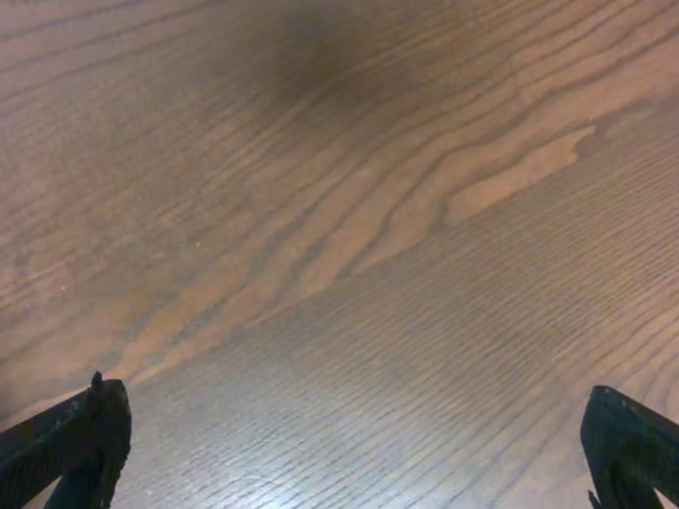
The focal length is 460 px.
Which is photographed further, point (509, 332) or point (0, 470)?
point (509, 332)

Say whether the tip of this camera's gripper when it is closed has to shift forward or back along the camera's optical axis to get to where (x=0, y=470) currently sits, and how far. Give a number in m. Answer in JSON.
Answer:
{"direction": "back", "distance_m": 0.031}

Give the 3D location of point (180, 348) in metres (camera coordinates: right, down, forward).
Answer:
(-0.098, 0.058, 0.287)

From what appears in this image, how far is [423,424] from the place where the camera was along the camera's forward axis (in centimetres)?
28.9

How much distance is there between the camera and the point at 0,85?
29.6 centimetres

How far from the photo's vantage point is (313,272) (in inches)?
11.58

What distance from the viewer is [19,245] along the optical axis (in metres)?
0.289

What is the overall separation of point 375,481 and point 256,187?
200mm

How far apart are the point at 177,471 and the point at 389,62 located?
0.294 meters

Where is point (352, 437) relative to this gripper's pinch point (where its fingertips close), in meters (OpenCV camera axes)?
(0.006, 0.080, 0.192)

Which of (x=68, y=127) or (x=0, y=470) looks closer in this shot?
(x=0, y=470)

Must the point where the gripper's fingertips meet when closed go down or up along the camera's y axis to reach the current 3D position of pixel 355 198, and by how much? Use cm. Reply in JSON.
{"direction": "up", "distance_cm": 7.1}

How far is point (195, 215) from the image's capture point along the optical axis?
0.966 feet

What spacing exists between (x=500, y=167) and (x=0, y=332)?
33.2cm

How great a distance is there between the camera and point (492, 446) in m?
0.289

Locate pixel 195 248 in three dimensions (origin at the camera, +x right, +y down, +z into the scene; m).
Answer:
(-0.090, -0.004, 0.293)

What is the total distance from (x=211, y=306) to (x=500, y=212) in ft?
0.645

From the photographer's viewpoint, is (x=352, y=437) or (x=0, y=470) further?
(x=352, y=437)

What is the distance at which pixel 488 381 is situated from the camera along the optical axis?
0.959 ft

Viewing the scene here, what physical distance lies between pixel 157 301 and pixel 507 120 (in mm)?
258

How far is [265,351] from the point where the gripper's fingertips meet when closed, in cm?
20.2

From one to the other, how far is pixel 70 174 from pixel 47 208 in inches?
0.99

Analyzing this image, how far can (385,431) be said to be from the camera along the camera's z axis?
0.944ft

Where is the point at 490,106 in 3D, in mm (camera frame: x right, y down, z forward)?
(103, -101, 308)

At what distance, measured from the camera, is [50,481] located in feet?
0.242
